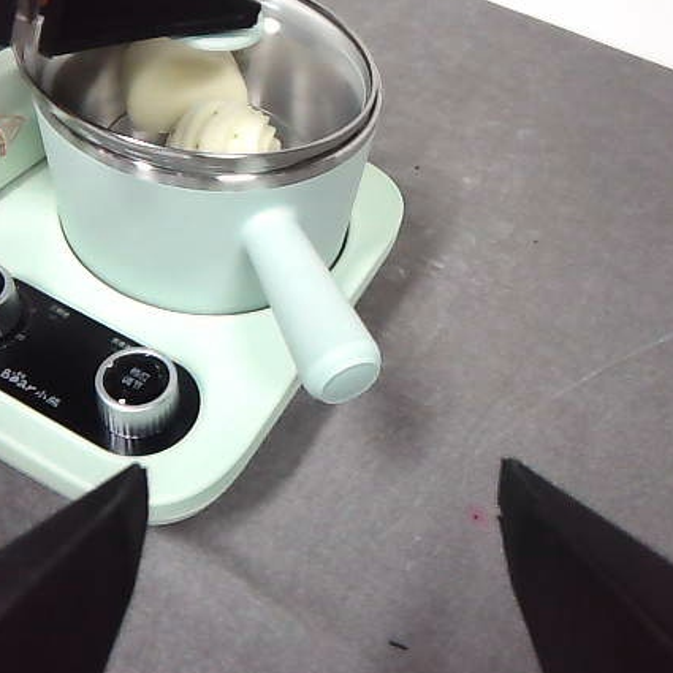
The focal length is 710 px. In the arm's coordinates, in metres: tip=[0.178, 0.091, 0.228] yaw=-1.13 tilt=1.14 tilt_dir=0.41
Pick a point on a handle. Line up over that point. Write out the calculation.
Handle: at (336, 355)
Going straight down, the gripper lands: below the image
Offset right in the image ≈ 0.010 m
Offset up in the image ≈ 0.104 m
Image right, in the arm's axes = (cos(yaw), sin(yaw)) = (cos(-1.13), sin(-1.13)) = (0.427, -0.904)
Image up, in the arm's axes = (-sin(yaw), cos(yaw)) = (0.904, 0.427)
Move = offset right × image right + offset up × image up = 0.010 × (0.427, -0.904) + 0.104 × (0.904, 0.427) = (0.098, 0.035) m
New position = tip + move = (0.178, 0.091) + (0.098, 0.035) = (0.276, 0.126) m
Distance to move = √(0.098² + 0.035²) = 0.104 m
Lined up to begin with (within 0.02 m)? 0.104 ≥ 0.02, so no
